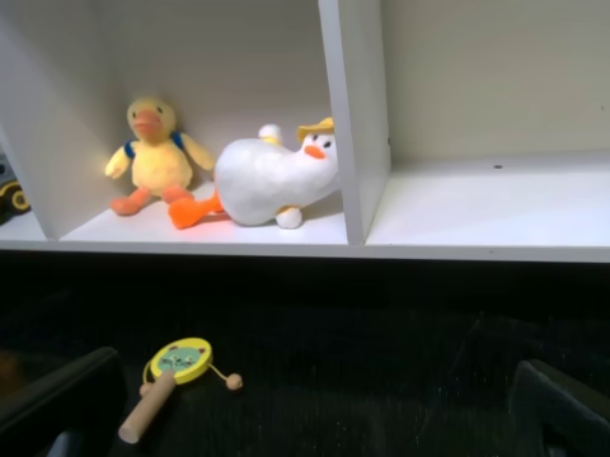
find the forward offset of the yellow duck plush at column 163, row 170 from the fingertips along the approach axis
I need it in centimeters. Approx. 35.9 cm.
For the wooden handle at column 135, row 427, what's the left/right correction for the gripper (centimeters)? 13.3 cm left, approximately.
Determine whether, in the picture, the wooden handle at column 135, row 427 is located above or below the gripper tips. In the picture, the wooden handle at column 135, row 427 is below the gripper tips.
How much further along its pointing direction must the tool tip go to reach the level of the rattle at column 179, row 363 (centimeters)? 17.5 cm or so.
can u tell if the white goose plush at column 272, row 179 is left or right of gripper left
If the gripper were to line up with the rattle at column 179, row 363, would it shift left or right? Going by the photo, left.
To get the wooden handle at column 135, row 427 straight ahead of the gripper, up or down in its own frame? To aim directly at the wooden handle at column 135, row 427, the end effector must shift, in its own frame, down.
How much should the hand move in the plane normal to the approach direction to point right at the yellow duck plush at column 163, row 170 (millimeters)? Shift 183 mm left and 83 mm down.
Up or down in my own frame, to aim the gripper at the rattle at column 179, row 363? In the gripper frame, the vertical direction toward the rattle at column 179, row 363 is down.
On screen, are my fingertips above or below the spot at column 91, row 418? The fingertips appear above the spot at column 91, row 418 in the photo.
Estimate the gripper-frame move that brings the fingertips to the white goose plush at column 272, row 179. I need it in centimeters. You'd move 4.7 cm left, 5.2 cm down and 25.3 cm forward.
